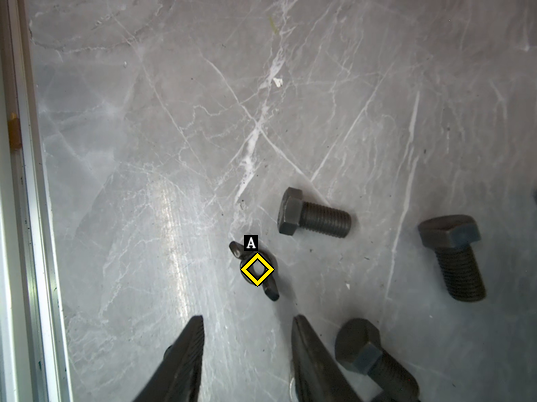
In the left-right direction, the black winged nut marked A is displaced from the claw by 0.8cm right.
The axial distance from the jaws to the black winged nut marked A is 5.3cm.
